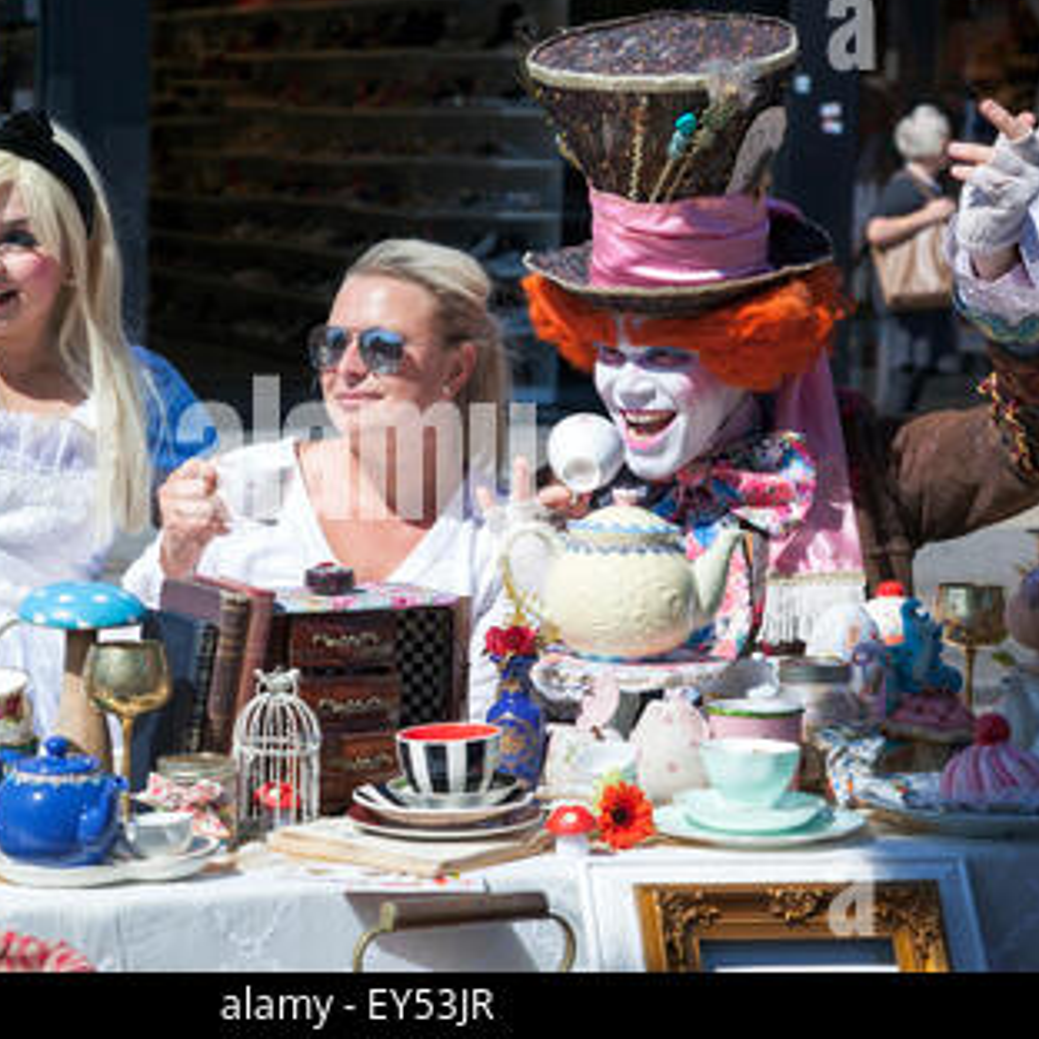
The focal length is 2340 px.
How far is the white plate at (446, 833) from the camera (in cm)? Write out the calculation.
Edges: (354, 825), (542, 824)
Actual size ≈ 23.8 cm
Apparent size = √((542 - 354)² + (825 - 824)²) = 188 px
Distance from the camera = focal length · actual size / apparent size = 2340 · 23.8 / 188 = 296.2 cm
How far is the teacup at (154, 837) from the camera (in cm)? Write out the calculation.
Edges: (124, 834), (194, 834)
Actual size ≈ 8.5 cm
Apparent size = 194 - 124 = 70 px
Distance from the camera = focal length · actual size / apparent size = 2340 · 8.5 / 70 = 284.1 cm
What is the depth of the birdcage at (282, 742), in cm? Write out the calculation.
Edges: (277, 669), (277, 829)
Actual size ≈ 20.9 cm
Apparent size = 829 - 669 = 160 px
Distance from the camera = focal length · actual size / apparent size = 2340 · 20.9 / 160 = 305.7 cm
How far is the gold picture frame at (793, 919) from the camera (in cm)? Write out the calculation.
Edges: (638, 925), (946, 925)
Actual size ≈ 38.2 cm
Apparent size = 946 - 638 = 308 px
Distance from the camera = focal length · actual size / apparent size = 2340 · 38.2 / 308 = 290.2 cm
